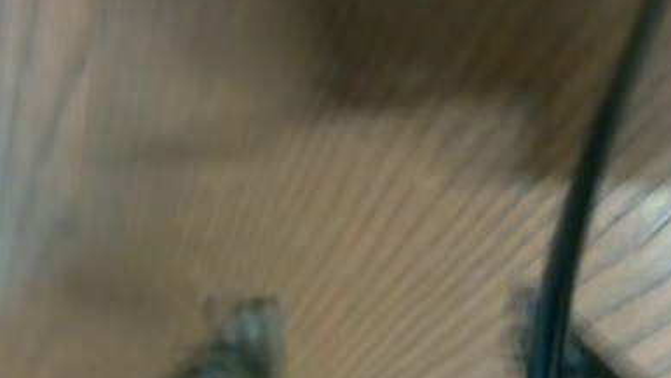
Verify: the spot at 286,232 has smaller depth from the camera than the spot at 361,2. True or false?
false

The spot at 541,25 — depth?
0.098 m

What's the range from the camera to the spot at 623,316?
0.121 m

